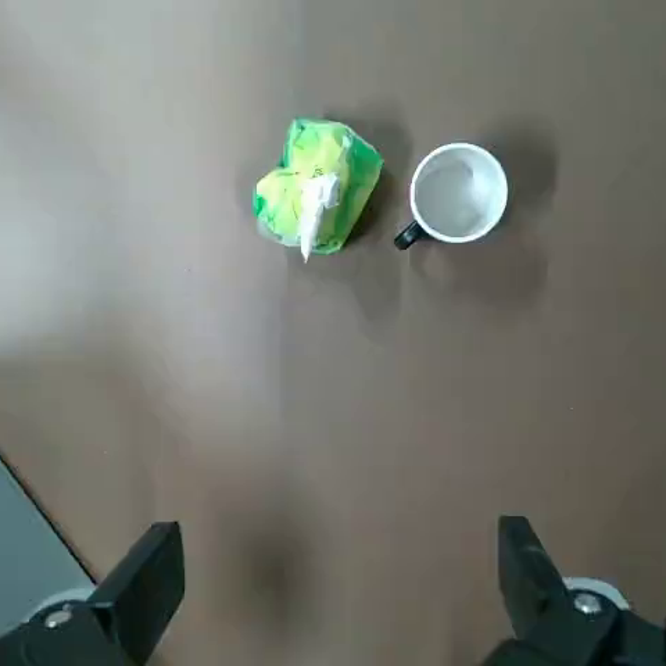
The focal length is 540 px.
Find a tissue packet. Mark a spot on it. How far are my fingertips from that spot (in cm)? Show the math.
Where the fingertips would meet: pixel (345, 523), depth: about 15.6 cm
Tissue packet: pixel (310, 201), depth: about 52.6 cm
Ahead = object depth - fingertip depth = 52.6 - 15.6 = 37.0 cm
Right of the fingertips: about -5.5 cm
Down from the fingertips: about -18.5 cm
Total distance = sqrt(ahead^2 + right^2 + down^2) = sqrt(37.0^2 + (-5.5)^2 + (-18.5)^2) = 41.7 cm
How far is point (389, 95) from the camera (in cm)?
59.0
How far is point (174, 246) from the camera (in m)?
0.621
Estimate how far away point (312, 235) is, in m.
0.537
